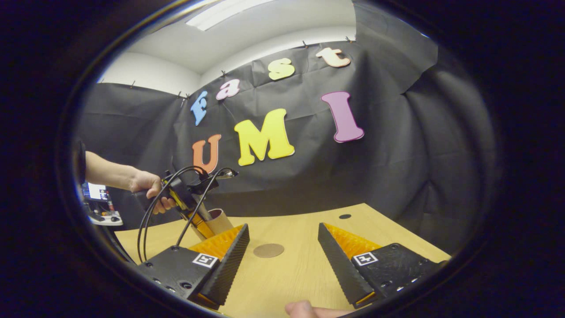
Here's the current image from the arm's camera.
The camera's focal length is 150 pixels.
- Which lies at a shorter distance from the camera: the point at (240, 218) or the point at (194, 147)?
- Comparing the point at (240, 218) and the point at (194, 147), the smaller distance from the camera belongs to the point at (240, 218).
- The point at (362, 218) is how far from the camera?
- The distance from the camera to the point at (362, 218) is 0.425 m.
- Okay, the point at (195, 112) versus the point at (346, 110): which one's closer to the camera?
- Between the point at (346, 110) and the point at (195, 112), the nearer to the camera turns out to be the point at (346, 110).
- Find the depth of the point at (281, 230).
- Relative to the camera, the point at (281, 230) sits at a depth of 0.477 m.
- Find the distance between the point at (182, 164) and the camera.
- The depth of the point at (182, 164) is 1.033 m.
